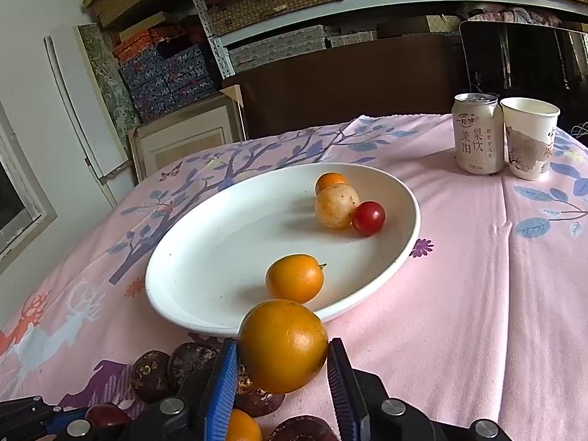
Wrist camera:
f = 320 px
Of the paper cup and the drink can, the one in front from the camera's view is the paper cup.
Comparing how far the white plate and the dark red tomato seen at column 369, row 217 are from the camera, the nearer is the dark red tomato.
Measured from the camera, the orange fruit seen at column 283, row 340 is 4 in away.
